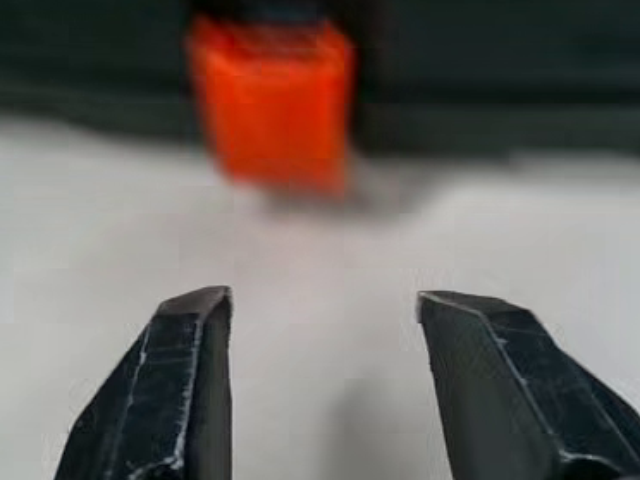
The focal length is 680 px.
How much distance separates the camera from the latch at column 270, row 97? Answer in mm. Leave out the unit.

140

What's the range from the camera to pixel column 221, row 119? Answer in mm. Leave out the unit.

147

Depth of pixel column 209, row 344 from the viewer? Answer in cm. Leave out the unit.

7.9

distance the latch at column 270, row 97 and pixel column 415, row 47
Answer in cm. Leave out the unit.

3.3

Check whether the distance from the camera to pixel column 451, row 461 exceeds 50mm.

yes

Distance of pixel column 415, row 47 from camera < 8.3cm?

no

